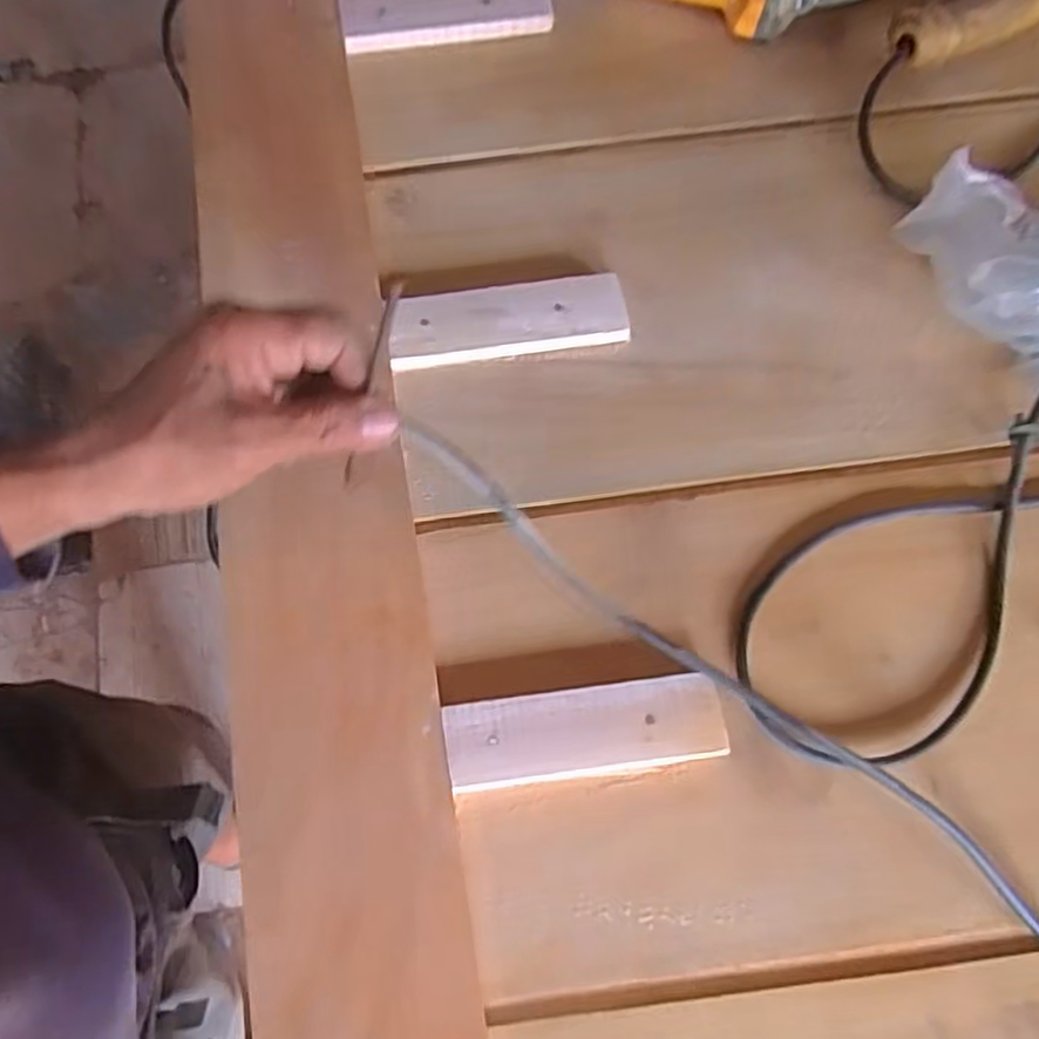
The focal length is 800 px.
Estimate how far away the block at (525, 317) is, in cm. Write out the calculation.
Edge pixels: (389, 337), (626, 306)
Actual size ≈ 15.3 cm
Apparent size = √((626 − 389)² + (337 − 306)²) = 239 px
Distance = focal length × actual size ÷ apparent size = 800 × 15.3 ÷ 239 = 51.2 cm
